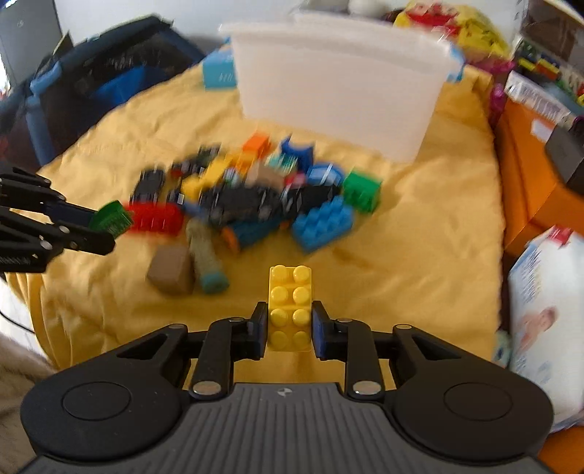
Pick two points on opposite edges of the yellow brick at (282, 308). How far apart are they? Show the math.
Actual size ≈ 1.9 cm
Edge pixels: (268, 308), (310, 308)
Size in the image = 310 - 268 = 42 px
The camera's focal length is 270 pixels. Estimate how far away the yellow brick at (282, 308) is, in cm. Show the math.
Distance from the camera = focal length · actual size / size in the image = 270 · 1.9 / 42 = 12.2 cm
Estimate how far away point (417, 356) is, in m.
0.067
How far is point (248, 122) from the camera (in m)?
0.329
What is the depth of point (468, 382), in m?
0.051
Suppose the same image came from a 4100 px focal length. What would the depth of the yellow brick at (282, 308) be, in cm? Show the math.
Distance from the camera = focal length · actual size / size in the image = 4100 · 1.9 / 42 = 185.5 cm
